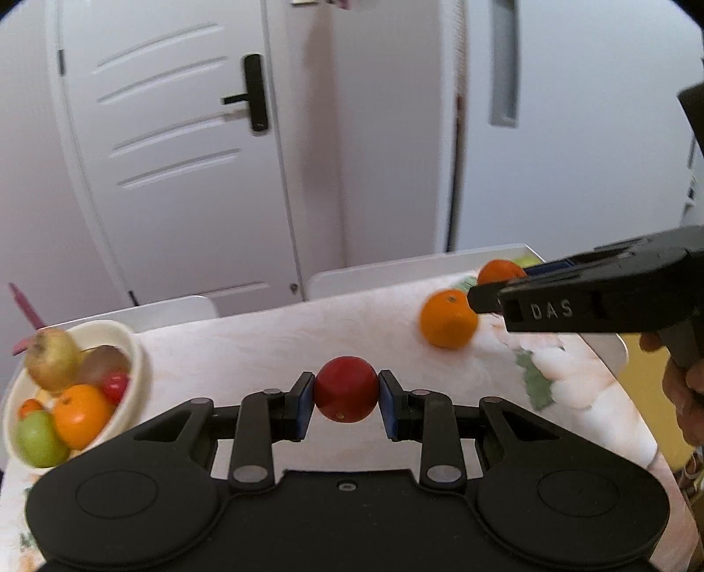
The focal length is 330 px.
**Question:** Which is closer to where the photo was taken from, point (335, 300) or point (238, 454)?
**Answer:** point (238, 454)

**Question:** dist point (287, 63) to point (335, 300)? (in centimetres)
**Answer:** 92.5

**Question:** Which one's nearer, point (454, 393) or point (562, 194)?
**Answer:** point (454, 393)

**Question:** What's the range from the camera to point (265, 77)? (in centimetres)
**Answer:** 85.3

